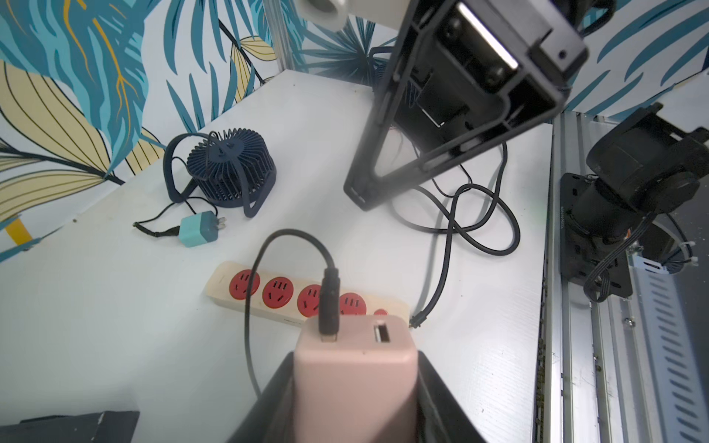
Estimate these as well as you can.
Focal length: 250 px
| the power strip located at (306, 302) distance along gripper axis | 154 mm |
| the power strip located at (306, 302) left/right from fingers | 55 mm to the left |
| the pink adapter located at (355, 379) distance (gripper tips) | 23 mm |
